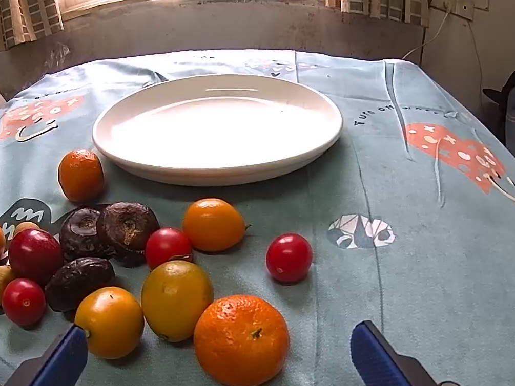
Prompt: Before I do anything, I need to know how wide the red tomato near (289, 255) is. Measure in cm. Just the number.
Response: 2.7

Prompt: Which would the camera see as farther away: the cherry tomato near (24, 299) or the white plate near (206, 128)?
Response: white plate

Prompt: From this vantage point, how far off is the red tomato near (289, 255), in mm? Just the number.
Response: 177

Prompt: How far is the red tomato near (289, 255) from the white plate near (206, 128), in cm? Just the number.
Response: 21.0

